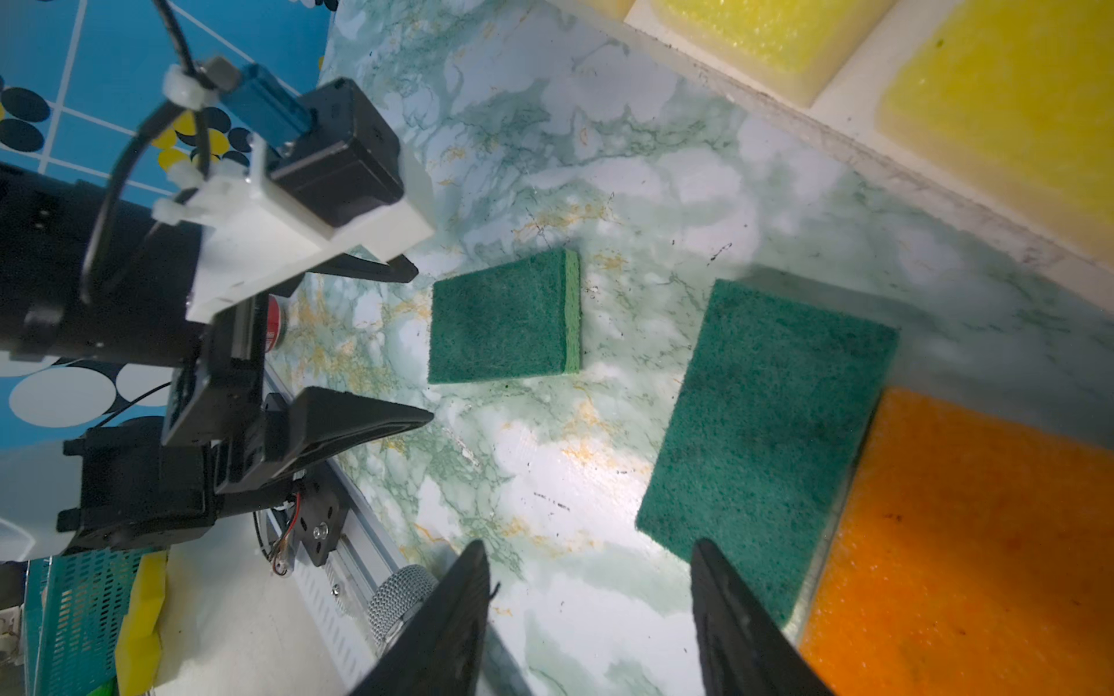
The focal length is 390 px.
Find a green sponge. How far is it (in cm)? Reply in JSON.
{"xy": [505, 332], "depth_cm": 24.3}
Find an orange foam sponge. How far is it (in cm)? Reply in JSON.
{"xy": [965, 598], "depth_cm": 12.2}
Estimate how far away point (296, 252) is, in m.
0.137
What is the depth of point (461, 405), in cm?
28.7
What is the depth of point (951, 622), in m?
0.123
